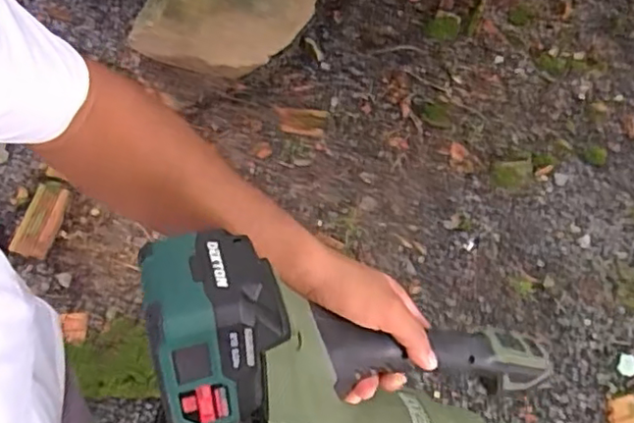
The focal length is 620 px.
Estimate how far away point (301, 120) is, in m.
1.692
